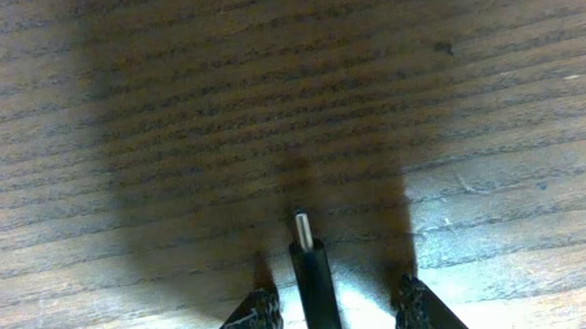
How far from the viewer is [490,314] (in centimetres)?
9.4

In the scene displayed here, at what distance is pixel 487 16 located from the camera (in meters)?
0.07

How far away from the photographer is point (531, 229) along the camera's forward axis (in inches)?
3.39

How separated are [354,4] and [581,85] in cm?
4.5

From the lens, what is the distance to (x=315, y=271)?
8.7cm

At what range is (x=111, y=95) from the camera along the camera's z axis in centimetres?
7.8

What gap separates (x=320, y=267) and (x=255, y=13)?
0.167 ft

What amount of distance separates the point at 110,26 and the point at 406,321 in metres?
0.08

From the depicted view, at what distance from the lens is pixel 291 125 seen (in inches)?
3.13

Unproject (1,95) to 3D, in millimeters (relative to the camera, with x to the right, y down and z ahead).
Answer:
(-52, -12, 79)

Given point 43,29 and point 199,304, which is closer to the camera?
point 43,29

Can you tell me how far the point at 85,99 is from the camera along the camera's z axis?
0.259ft

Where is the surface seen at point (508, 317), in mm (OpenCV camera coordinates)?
(51, 36, 95)

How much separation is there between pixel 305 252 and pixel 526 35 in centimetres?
5.8

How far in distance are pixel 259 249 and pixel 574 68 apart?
0.231 ft

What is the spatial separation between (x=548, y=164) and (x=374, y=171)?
35mm

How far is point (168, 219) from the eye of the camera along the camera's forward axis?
87 millimetres

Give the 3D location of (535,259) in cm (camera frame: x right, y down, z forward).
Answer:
(5.4, 2.1, 8.9)

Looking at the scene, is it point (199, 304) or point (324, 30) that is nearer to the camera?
point (324, 30)

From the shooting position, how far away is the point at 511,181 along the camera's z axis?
0.08 metres
